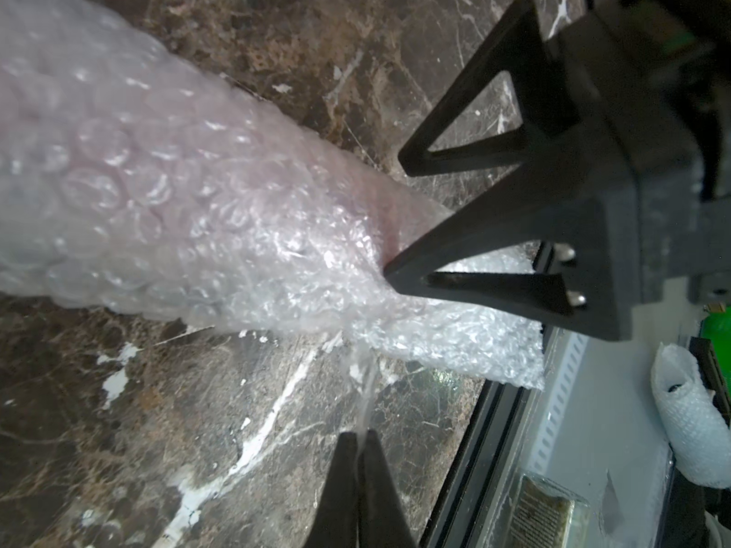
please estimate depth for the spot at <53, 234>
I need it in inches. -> 2.9in
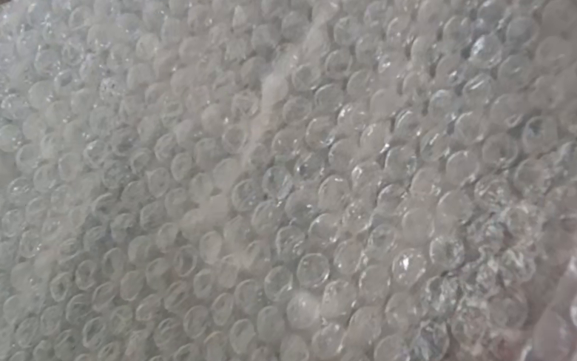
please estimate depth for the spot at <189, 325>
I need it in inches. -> 6.6in
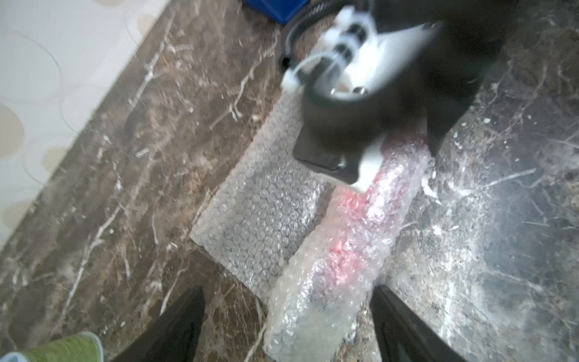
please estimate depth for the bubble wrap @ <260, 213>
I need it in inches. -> 9.3in
